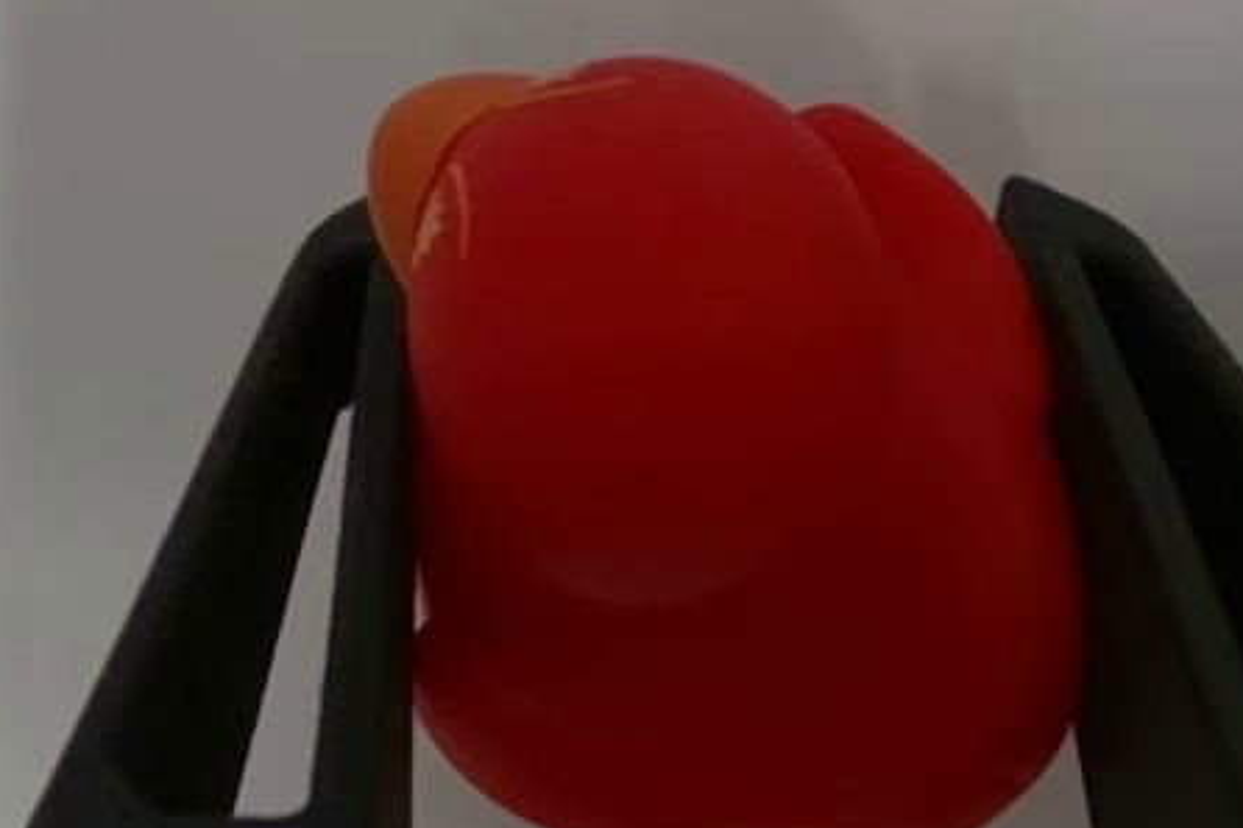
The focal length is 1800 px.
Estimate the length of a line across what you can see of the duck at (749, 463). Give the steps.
Real size ≈ 3.6 cm
Endpoints: (416, 492), (1049, 438)
Size in pixels = √((1049 − 416)² + (492 − 438)²) = 635 px
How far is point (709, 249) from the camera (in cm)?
9.3
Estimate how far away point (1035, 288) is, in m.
0.11
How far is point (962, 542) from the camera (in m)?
0.10
